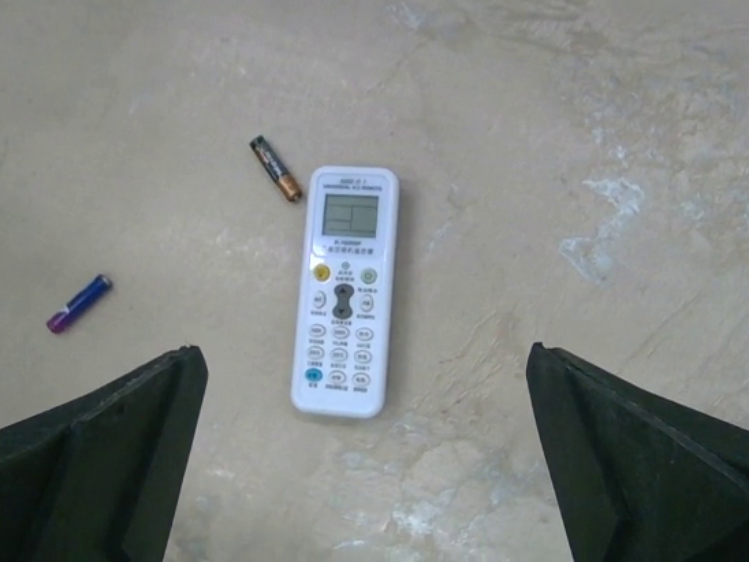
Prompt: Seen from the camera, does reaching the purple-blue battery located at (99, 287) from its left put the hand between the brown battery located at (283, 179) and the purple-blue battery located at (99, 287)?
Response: no

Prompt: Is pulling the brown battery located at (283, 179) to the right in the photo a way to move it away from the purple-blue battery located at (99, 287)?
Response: yes

